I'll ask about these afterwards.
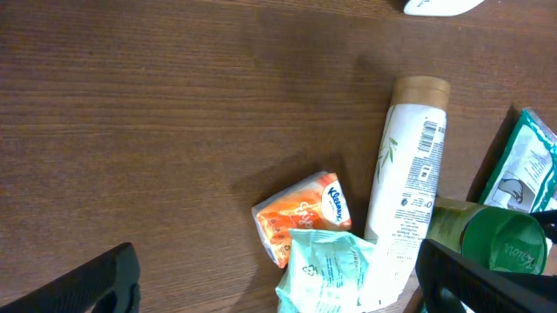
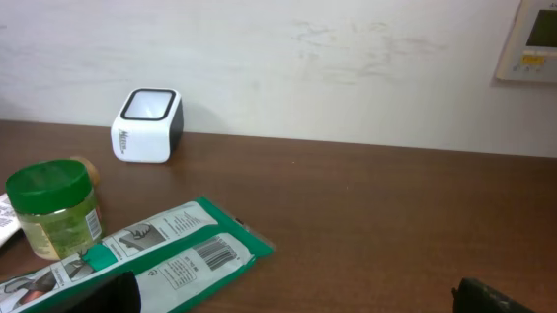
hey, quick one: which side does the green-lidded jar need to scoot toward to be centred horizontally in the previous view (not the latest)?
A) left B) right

A

